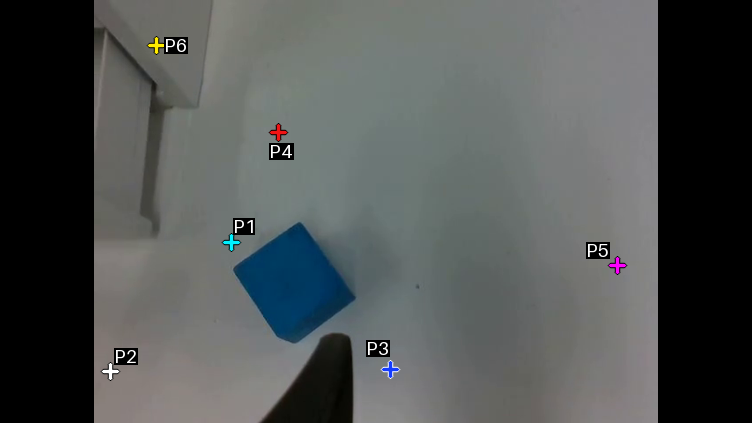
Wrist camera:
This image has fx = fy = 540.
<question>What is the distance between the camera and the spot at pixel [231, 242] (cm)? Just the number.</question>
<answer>37.0</answer>
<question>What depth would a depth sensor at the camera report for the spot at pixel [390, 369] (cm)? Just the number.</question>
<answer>33.8</answer>
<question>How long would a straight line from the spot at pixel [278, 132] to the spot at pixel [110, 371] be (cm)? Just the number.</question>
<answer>19.6</answer>
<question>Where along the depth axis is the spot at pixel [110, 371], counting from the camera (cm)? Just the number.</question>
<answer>35.1</answer>
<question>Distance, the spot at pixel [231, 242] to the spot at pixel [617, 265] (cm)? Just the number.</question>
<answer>25.5</answer>
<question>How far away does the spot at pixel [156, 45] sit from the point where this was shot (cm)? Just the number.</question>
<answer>34.1</answer>
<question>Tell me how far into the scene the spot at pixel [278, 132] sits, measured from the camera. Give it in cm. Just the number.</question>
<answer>39.2</answer>
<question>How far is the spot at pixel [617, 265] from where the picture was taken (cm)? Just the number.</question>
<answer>34.7</answer>
